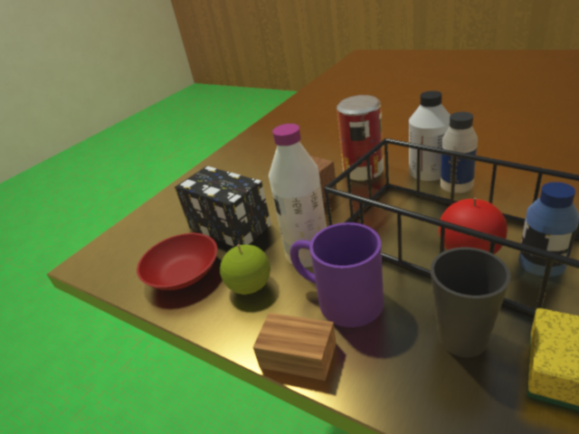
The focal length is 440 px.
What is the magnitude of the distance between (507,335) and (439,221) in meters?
0.13

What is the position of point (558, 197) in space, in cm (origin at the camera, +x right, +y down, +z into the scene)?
(27.0, -1.9, 44.3)

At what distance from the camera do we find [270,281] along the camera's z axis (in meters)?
0.56

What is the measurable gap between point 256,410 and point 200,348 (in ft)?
3.20

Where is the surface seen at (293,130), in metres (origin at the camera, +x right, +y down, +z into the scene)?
(0.004, -0.095, 0.482)

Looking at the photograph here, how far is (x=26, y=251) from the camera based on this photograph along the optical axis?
7.527ft

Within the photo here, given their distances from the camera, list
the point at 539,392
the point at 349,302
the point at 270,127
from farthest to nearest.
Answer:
1. the point at 270,127
2. the point at 349,302
3. the point at 539,392

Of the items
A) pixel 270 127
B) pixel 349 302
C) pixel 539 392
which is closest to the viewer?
pixel 539 392

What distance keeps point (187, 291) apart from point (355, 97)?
0.39m

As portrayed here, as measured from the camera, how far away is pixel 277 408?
4.427 feet

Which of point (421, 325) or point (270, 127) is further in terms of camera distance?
point (270, 127)

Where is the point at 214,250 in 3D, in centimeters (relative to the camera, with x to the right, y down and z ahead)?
(-9.9, 4.5, 58.0)

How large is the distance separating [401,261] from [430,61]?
781 millimetres

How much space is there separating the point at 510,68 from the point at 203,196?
0.81m

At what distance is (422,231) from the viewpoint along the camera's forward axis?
1.930 ft

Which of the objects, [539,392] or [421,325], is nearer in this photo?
[539,392]

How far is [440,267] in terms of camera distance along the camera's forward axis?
41.6 cm

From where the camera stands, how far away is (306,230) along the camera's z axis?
532 mm

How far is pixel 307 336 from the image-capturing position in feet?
1.42

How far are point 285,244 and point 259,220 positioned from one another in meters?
0.08

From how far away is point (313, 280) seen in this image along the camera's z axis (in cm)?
51.2

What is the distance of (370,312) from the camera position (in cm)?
46.9
